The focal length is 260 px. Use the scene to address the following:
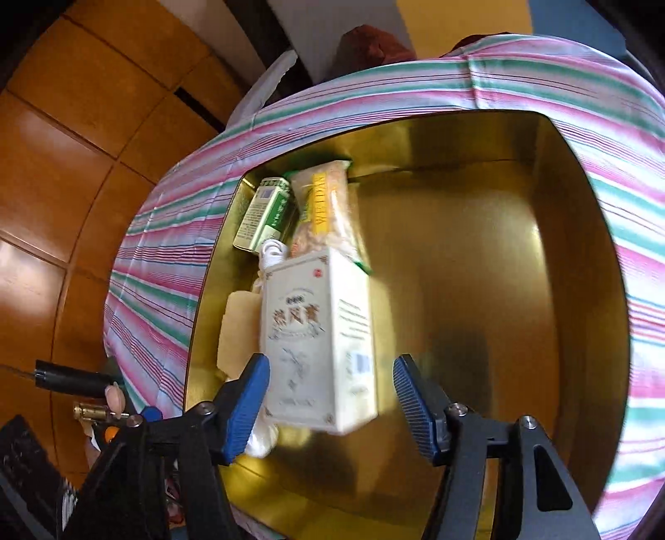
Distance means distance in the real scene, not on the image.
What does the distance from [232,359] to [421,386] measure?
0.454ft

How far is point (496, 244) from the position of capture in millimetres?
148

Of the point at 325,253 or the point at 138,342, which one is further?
the point at 138,342

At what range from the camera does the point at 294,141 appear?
29.1cm

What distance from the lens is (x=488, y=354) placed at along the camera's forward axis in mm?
132

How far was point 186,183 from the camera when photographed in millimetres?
444

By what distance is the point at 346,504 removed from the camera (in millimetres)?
137

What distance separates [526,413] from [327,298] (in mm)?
142

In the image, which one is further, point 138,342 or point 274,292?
point 138,342

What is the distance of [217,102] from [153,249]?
34.37 inches

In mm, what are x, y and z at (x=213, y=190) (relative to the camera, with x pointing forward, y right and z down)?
(358, -188, -161)

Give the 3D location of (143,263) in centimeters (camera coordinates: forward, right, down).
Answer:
(43.6, -39.7, -5.7)

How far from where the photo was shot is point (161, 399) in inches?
10.65

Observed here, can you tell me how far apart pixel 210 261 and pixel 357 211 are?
5.21 inches

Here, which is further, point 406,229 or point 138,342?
point 138,342

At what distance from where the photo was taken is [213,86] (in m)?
0.796

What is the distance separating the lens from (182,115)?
74.0cm

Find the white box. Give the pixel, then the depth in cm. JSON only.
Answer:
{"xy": [318, 341], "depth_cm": 12.8}
